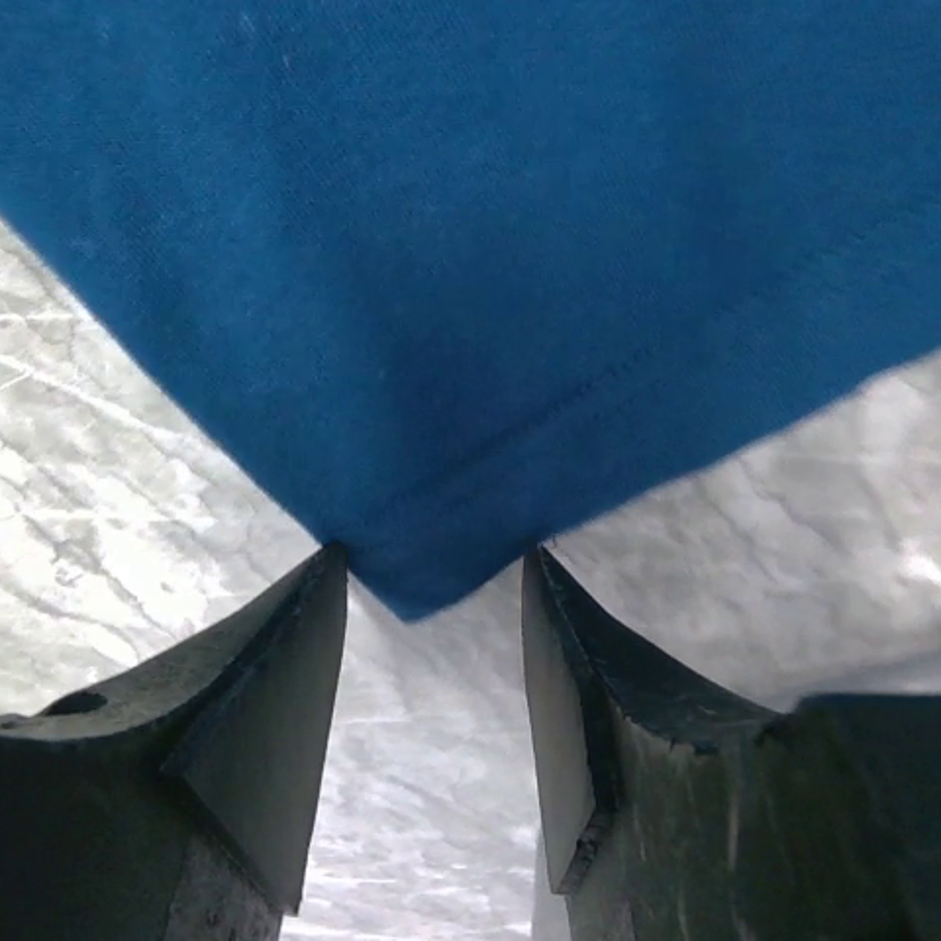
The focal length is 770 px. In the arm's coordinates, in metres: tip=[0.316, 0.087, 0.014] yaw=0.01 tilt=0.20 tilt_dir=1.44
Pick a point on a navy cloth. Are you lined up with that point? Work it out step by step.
Navy cloth: pixel (479, 265)
Going straight down, the gripper lands at: (431, 556)
Error right in the picture ≈ 0.009 m
Error up in the picture ≈ 0.060 m
Picture right, in the arm's axes = (cos(yaw), sin(yaw)) = (cos(0.01), sin(0.01)) = (1.000, 0.010)
Picture up, in the arm's axes = (-sin(yaw), cos(yaw)) = (-0.010, 1.000)
Move = error right * picture right + error up * picture up = 0.009 * (1.000, 0.010) + 0.060 * (-0.010, 1.000) = (0.008, 0.060) m
Goal = tip + move = (0.316, 0.087) + (0.008, 0.060) = (0.324, 0.147) m
Distance to move = sqrt(0.008^2 + 0.060^2) = 0.061 m
Lined up (within 0.02 m)? 0.061 >= 0.02, so no
